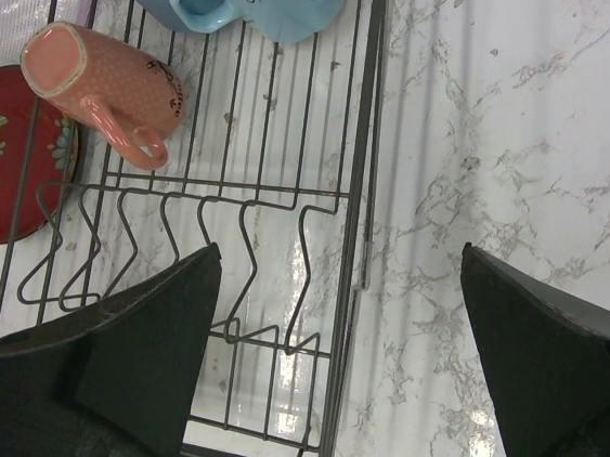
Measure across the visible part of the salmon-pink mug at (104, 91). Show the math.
Real size ≈ 5.9 cm
Opposite edges: (82, 122), (135, 49)
Size in pixels = √((135 − 82)² + (122 − 49)²) = 90 px
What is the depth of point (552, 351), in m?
0.085
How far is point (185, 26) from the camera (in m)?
0.322
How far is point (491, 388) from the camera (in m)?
0.121
